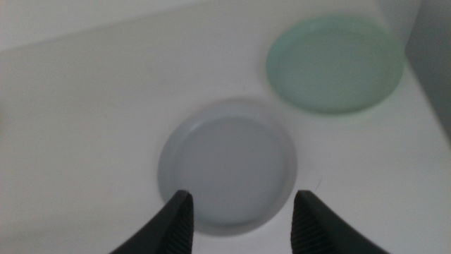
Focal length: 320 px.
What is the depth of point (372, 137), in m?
0.39
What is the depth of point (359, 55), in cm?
45.0
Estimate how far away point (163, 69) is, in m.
0.53
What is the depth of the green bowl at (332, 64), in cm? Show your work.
True size: about 18.1 cm
Opposite edges: (266, 64), (402, 64)
Size in the image = 402 - 266 = 136 px
Depth = focal length * true size / size in the image = 320 * 18.1 / 136 = 42.6 cm
